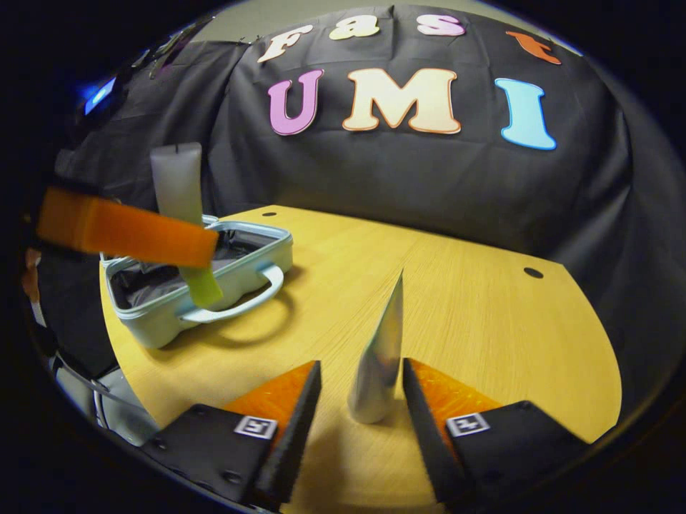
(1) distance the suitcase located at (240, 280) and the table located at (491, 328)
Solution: 36 centimeters.
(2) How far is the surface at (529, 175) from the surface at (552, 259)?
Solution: 31 centimeters.
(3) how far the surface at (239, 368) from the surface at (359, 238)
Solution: 44 centimeters.
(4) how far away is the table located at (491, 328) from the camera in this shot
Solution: 25 centimeters.
